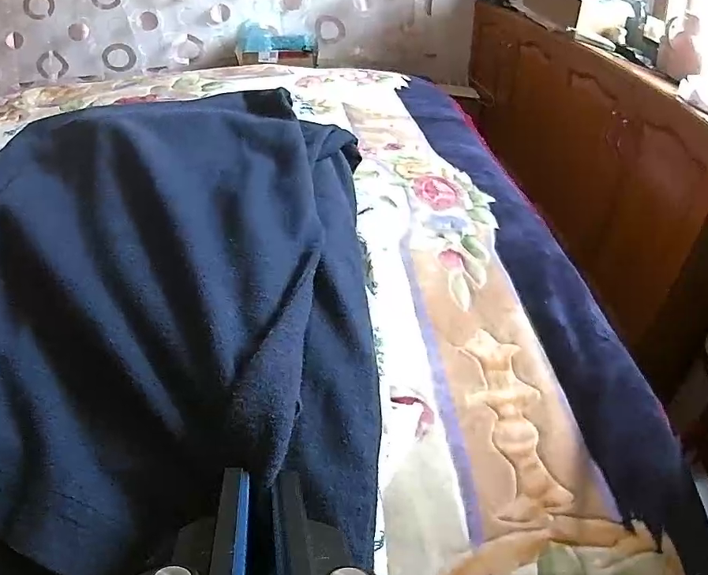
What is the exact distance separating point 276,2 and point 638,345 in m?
1.791

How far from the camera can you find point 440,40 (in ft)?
6.455

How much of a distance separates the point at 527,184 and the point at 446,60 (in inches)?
29.76

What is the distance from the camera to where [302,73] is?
1427mm

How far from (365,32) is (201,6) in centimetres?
68.0

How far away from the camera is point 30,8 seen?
4.983ft

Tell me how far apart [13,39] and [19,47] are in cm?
5.2

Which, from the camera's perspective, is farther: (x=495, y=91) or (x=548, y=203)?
(x=495, y=91)

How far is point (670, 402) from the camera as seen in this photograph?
1.181m

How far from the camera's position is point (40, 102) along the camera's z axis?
4.038 feet

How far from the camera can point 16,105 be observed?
120.5 centimetres

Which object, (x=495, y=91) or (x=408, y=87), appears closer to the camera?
(x=408, y=87)

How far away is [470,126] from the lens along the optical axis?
4.027 ft

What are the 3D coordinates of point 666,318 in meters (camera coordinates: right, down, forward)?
(0.828, 0.043, 1.096)

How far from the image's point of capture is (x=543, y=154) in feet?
5.144

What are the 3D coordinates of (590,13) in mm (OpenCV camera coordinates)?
(809, -907, 1287)

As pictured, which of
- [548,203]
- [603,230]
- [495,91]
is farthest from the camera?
[495,91]

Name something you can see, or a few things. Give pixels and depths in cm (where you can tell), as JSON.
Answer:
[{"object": "wooden cabinet", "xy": [610, 155], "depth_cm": 123.5}, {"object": "navy garment", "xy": [121, 313]}]
